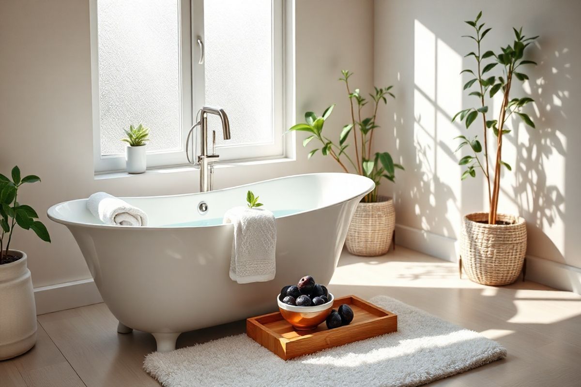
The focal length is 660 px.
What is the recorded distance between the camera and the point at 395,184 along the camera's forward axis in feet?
15.0

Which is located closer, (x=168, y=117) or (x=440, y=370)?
(x=440, y=370)

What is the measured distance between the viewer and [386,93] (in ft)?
14.3

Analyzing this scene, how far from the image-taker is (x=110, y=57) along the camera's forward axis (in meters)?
3.60

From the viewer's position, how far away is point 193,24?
12.5 feet

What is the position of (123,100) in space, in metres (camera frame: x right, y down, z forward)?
(-0.94, -0.52, 3.69)

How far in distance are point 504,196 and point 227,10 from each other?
199 centimetres

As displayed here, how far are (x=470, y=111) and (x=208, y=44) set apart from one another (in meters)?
1.58

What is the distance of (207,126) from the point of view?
3.71 meters

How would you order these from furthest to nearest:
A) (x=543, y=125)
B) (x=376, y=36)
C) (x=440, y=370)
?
(x=376, y=36), (x=543, y=125), (x=440, y=370)

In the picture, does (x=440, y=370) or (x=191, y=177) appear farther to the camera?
(x=191, y=177)

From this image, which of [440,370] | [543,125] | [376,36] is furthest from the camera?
[376,36]

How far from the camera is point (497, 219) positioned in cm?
382

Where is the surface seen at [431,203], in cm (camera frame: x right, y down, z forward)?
(92, 7, 430)

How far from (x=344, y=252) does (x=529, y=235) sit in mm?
1232

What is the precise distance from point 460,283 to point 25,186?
2.41m

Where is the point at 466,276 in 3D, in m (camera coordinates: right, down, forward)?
(1.04, 0.49, 3.88)

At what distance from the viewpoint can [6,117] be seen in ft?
10.3

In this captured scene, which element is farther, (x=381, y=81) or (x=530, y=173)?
(x=381, y=81)

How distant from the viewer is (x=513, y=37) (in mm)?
3627

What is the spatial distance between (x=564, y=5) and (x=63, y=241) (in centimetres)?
285

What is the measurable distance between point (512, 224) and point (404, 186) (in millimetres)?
938

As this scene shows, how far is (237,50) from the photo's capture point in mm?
4070
